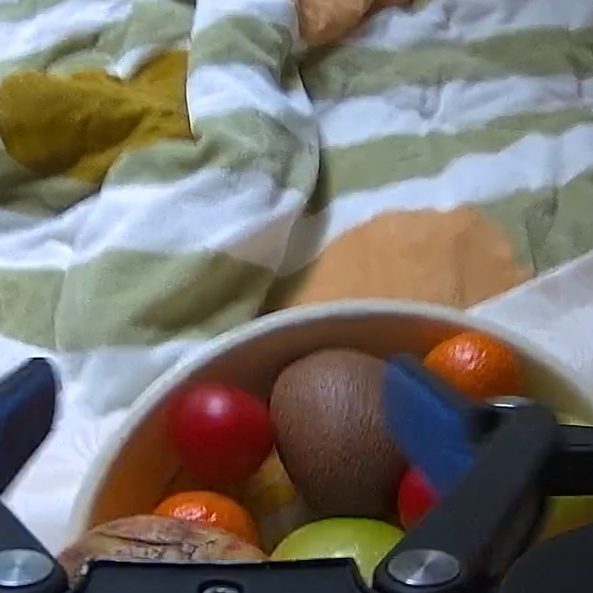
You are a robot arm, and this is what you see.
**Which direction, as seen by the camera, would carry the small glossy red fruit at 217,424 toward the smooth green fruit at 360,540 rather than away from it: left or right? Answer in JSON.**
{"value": "right"}

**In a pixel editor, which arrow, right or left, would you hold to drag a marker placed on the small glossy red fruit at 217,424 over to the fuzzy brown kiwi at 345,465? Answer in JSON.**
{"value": "right"}

